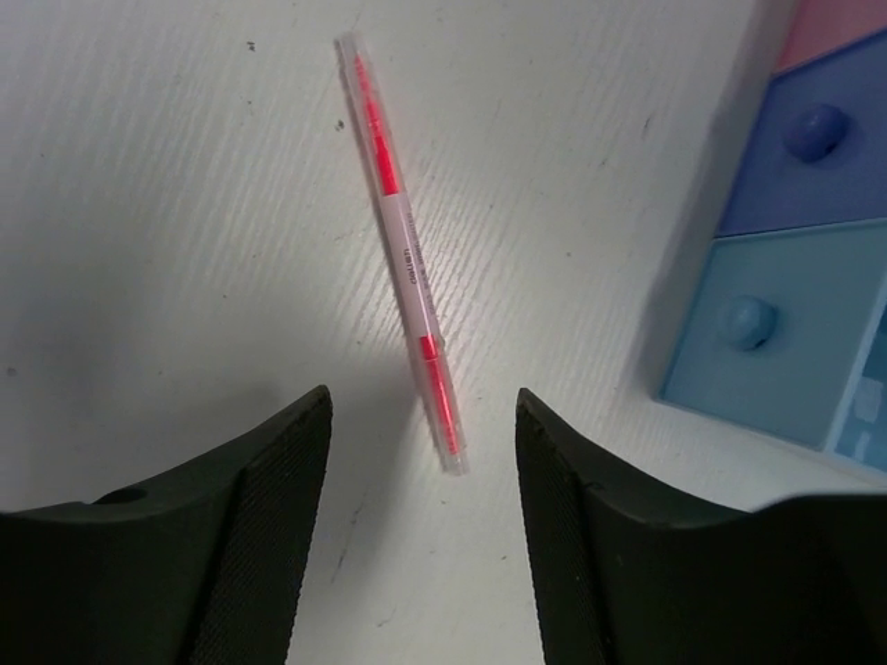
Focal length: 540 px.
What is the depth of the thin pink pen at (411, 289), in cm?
18.5
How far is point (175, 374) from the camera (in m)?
0.17
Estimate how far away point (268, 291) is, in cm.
17.6
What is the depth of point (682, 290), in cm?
22.5
